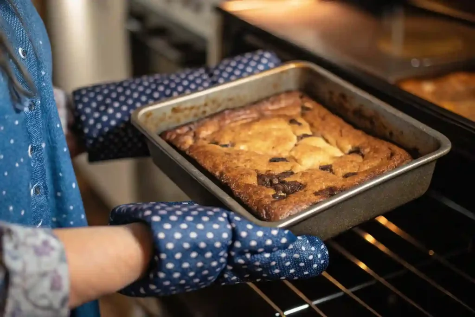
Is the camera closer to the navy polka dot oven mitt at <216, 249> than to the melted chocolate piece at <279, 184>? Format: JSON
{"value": true}
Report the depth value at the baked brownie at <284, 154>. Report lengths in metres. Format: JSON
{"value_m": 0.85}
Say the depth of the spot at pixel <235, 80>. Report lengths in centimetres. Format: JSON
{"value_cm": 90}
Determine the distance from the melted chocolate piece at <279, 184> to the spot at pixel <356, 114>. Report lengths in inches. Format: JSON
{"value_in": 5}
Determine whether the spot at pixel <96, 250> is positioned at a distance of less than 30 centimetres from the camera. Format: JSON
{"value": false}
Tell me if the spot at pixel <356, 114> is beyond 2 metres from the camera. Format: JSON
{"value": false}
